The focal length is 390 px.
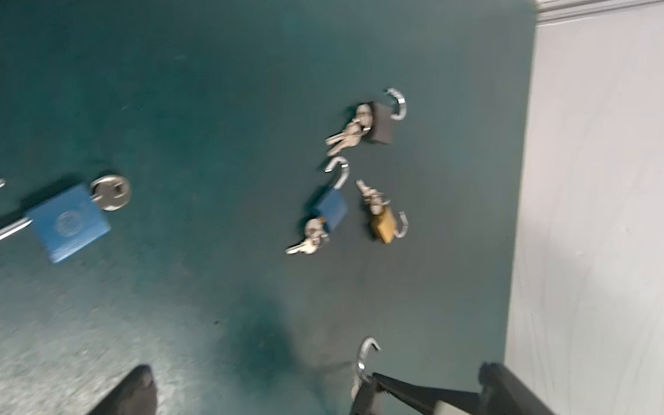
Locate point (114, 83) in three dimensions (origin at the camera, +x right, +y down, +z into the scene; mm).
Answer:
(-105, -56, 180)

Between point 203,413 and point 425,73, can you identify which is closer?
point 203,413

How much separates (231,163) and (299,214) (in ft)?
0.233

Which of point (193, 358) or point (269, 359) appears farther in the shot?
point (269, 359)

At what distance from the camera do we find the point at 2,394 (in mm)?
165

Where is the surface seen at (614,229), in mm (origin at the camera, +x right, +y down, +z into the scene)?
(482, 32, 700)

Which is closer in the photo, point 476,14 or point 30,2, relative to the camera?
point 30,2

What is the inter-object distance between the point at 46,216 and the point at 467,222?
1.609 ft

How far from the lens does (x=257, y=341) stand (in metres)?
0.271

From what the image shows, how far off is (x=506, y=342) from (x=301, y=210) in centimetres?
65.3

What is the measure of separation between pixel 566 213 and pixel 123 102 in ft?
2.541

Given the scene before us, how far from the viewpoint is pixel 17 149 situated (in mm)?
156

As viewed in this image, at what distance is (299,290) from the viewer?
0.300 m

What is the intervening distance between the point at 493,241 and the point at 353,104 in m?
0.412

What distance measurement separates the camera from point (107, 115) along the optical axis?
0.180 metres

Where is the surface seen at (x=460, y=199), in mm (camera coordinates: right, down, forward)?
(165, -12, 518)

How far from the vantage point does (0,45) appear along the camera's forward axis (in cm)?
14.6

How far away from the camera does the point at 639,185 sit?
68.3cm

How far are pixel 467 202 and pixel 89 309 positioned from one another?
1.525ft

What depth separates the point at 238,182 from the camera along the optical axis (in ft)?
0.801

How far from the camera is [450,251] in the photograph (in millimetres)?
510

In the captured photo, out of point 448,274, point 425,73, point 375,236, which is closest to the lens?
point 375,236

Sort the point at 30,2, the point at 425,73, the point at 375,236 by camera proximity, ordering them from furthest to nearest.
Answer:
1. the point at 425,73
2. the point at 375,236
3. the point at 30,2
